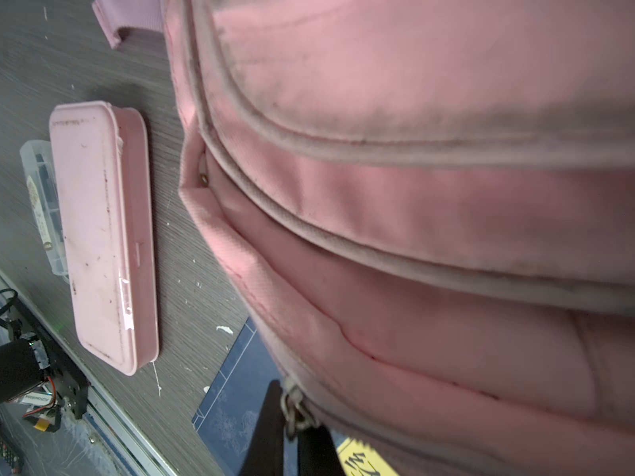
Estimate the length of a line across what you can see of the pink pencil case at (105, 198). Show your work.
Physical size ≈ 19.8 cm
Endpoints: (94, 101), (125, 373)
Apparent size = √((125 - 94)² + (373 - 101)²) = 274 px
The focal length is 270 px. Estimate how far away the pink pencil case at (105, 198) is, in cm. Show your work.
Depth = focal length × physical size / apparent size = 270 × 19.8 / 274 = 19.5 cm
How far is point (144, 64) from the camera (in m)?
0.193
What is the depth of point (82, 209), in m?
0.209
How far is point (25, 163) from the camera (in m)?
0.273
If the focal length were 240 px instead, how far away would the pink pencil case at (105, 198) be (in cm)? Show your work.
Depth = focal length × physical size / apparent size = 240 × 19.8 / 274 = 17.3 cm
